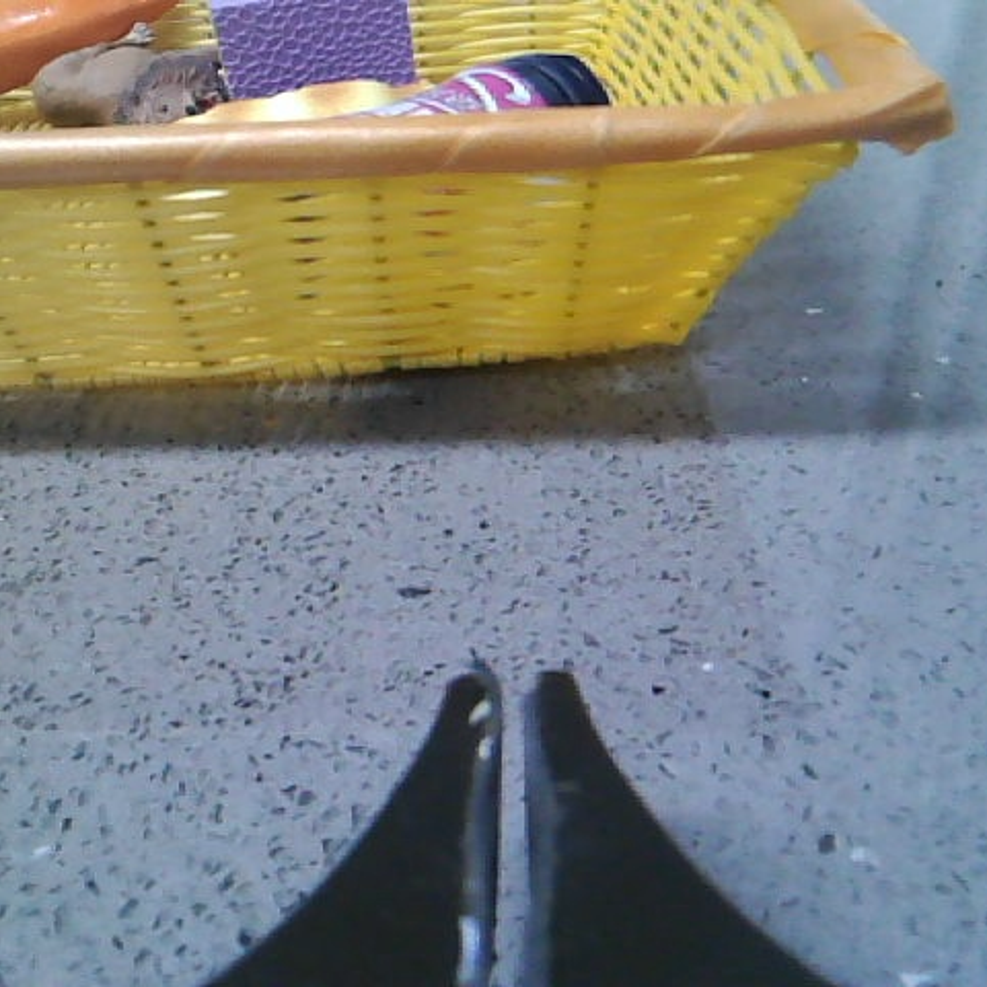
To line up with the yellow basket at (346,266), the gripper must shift left.
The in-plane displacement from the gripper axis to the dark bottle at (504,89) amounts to 0.3 centimeters right and 7.2 centimeters up.
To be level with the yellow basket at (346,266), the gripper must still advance 10.4 centimeters.
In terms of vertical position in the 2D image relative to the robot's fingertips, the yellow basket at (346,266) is further up.
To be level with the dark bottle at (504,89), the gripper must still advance 16.2 centimeters.
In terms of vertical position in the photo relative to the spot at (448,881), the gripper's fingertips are further up.
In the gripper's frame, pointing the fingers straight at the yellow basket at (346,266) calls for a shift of 3.0 centimeters left and 3.9 centimeters up.
